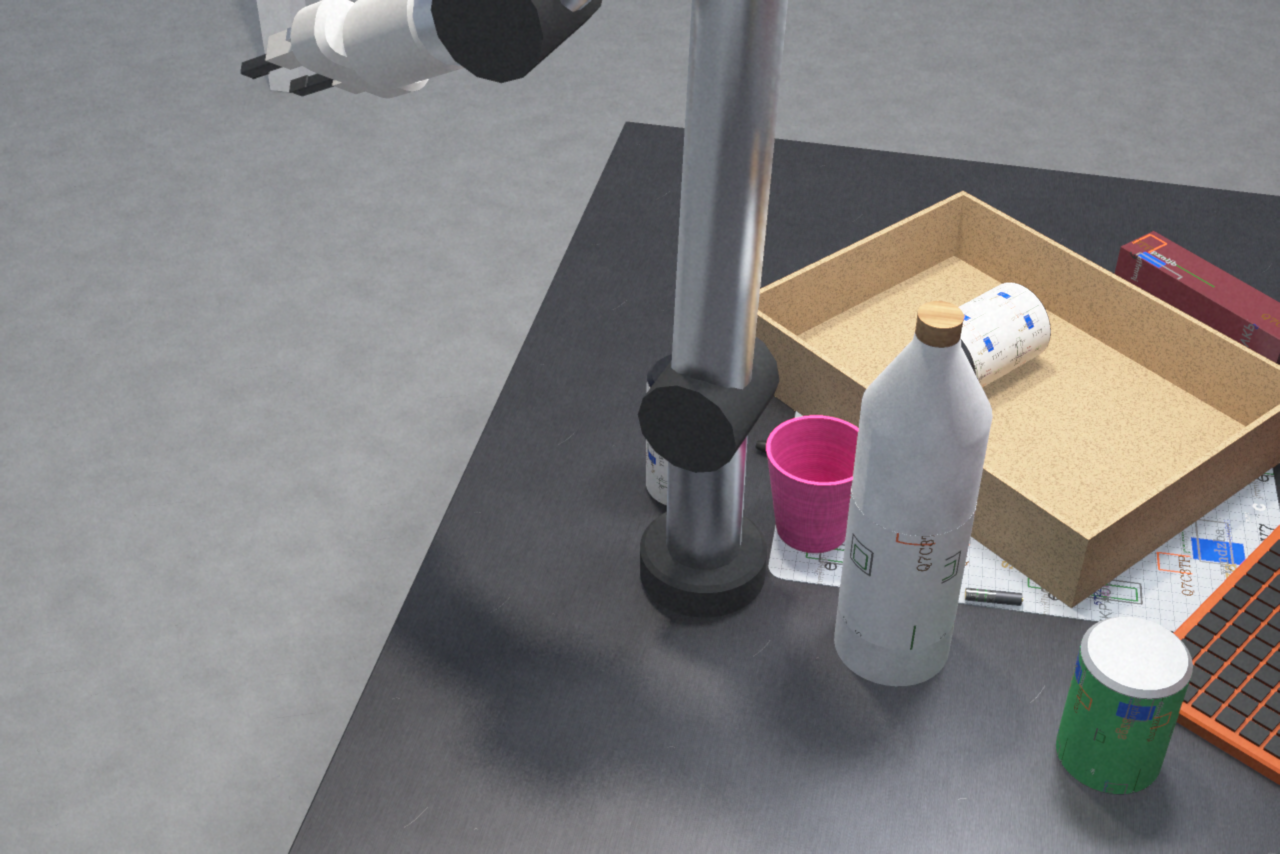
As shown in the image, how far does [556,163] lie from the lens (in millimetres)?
3380

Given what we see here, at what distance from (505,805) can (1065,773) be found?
39.7cm

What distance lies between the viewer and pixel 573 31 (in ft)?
3.315

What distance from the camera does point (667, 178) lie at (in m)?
1.780

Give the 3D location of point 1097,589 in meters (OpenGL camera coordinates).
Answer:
(0.364, -0.129, -1.297)

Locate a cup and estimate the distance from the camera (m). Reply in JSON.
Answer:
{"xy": [815, 459], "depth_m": 1.348}

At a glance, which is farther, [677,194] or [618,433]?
[677,194]

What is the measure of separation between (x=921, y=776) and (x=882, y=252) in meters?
0.590

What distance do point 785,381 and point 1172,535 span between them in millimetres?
356

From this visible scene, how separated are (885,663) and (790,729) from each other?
8.7 cm

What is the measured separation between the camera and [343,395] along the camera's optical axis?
109.69 inches

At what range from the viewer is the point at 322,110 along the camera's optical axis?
3.547 metres

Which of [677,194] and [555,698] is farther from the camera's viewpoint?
[677,194]

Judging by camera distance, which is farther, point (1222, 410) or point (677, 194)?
point (677, 194)

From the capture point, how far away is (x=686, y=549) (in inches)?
49.53

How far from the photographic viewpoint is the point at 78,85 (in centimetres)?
362.9

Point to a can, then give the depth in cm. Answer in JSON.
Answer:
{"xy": [1123, 704], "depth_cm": 108.4}

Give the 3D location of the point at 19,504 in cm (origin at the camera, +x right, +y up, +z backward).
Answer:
(-97.8, -12.2, -257.1)

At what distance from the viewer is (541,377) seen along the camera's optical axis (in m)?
1.509
